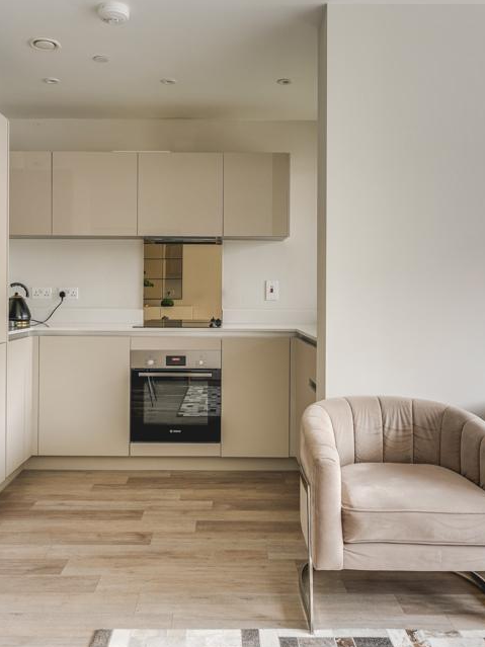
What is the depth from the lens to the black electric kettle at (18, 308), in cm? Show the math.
Edge pixels: (19, 282), (19, 328)
Real size parallel to the image plane ≈ 32.2 cm
Apparent size = 328 − 282 = 46 px
Focal length ≈ 580 px
Distance = focal length × real size / apparent size = 580 × 32.2 / 46 = 406.0 cm
